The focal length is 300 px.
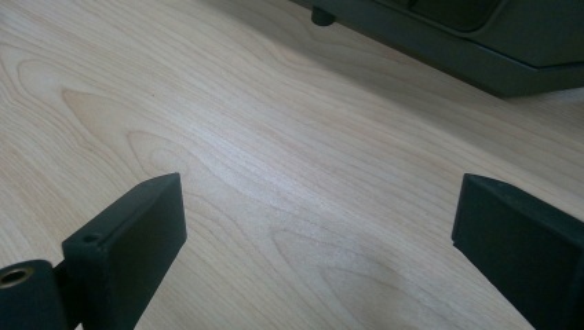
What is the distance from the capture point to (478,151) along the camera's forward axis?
150 mm

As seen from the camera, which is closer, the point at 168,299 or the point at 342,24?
the point at 168,299

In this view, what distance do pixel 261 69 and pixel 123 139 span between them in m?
0.09

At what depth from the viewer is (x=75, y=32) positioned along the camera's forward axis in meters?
0.19

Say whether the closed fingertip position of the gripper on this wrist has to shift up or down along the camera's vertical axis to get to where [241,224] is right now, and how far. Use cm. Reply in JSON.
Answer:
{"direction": "down", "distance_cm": 1.9}

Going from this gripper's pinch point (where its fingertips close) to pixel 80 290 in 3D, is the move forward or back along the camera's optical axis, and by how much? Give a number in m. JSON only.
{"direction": "back", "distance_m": 0.056}

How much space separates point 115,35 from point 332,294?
0.20m

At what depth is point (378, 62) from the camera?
177 millimetres

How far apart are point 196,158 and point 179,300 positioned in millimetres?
66

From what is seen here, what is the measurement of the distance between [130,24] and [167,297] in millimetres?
175

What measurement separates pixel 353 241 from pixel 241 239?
5.0 cm

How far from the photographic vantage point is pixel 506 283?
7.2cm

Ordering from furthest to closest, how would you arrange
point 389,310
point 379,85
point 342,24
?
1. point 342,24
2. point 379,85
3. point 389,310

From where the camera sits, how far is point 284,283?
0.12 meters

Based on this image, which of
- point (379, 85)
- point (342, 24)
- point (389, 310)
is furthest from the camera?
point (342, 24)

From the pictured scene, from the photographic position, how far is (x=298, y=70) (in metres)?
0.17

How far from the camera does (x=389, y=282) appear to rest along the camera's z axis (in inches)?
4.91

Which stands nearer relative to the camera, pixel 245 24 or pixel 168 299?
pixel 168 299

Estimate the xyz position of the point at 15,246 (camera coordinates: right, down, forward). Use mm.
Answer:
(-124, 37, 135)

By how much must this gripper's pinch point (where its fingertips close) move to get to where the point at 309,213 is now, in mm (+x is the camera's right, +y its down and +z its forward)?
(0, 14, 26)

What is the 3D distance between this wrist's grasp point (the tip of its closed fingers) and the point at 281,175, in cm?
3.7

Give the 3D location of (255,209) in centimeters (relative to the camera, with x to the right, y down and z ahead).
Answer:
(-1.6, 2.1, 14.0)

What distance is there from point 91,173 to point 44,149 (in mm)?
32

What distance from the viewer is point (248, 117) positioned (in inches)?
6.35

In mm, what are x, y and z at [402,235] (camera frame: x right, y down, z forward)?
(50, 31, 133)

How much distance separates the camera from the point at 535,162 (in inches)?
5.79

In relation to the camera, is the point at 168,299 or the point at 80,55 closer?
the point at 168,299
